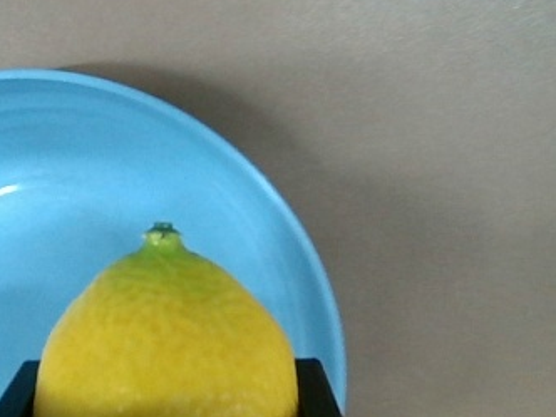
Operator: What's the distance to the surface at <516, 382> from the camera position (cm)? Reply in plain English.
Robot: From the viewpoint of this photo, the surface at <516, 382> is 24.1 cm away.
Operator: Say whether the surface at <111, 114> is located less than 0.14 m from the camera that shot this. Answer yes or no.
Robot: No
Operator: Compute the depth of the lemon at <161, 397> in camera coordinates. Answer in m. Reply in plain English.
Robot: The distance between the lens and the lemon at <161, 397> is 0.123 m.
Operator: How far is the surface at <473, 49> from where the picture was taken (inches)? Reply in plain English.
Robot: The range from the camera to the surface at <473, 49> is 8.4 in.
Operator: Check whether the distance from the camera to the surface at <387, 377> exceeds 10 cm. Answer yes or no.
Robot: Yes
